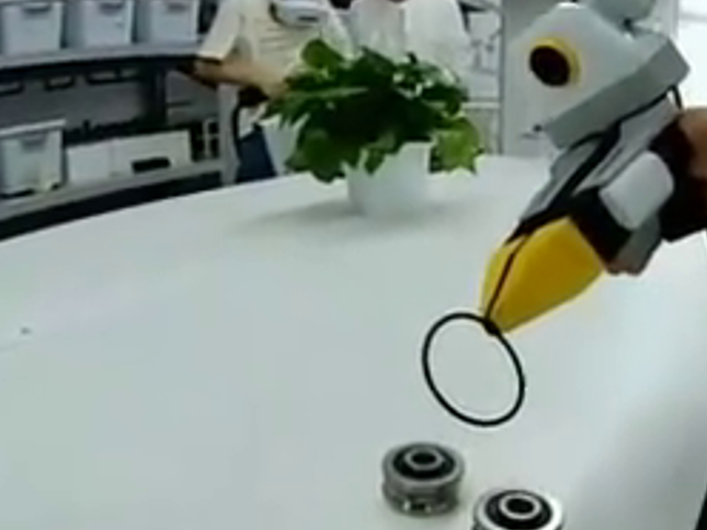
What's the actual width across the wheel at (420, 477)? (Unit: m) 0.039 metres
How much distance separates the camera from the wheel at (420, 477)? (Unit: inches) 11.5 inches
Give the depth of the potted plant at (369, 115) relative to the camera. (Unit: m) 0.904 metres
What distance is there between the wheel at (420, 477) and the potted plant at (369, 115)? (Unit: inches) 29.8 inches
